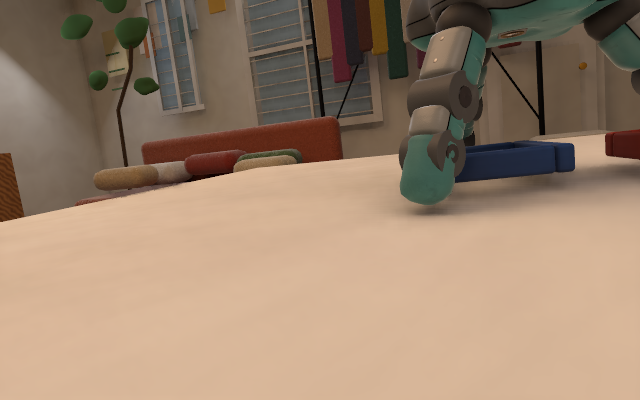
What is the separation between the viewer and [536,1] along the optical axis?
18.5 centimetres

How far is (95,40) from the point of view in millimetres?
5564

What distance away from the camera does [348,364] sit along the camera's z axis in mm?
71

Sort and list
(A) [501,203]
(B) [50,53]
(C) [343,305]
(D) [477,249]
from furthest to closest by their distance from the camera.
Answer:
1. (B) [50,53]
2. (A) [501,203]
3. (D) [477,249]
4. (C) [343,305]

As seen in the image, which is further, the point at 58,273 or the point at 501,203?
the point at 501,203

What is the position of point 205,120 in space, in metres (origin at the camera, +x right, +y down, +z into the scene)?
(-1.390, -0.965, 5.157)

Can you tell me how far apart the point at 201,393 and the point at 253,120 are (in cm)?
483.5

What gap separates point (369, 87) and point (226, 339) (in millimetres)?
4463

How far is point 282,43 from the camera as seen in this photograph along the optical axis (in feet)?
14.810

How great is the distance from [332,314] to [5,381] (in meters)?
0.063

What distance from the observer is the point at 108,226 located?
0.850 ft

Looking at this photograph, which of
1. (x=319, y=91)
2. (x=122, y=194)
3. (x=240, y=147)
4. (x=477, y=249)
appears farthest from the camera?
(x=319, y=91)

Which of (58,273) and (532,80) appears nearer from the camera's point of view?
(58,273)

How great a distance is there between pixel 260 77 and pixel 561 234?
15.756 feet

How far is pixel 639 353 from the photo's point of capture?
64 millimetres

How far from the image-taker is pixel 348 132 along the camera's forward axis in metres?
4.523

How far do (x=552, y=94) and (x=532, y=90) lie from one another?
160mm

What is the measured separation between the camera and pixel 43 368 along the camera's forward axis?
3.24 inches

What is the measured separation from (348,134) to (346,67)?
816 millimetres

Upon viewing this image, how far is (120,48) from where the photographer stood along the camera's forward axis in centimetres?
522.6

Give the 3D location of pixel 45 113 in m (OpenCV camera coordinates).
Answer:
(-3.342, -1.053, 5.173)

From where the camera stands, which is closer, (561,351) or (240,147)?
(561,351)

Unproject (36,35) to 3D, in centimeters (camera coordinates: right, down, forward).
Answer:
(-341.9, -198.4, 512.3)
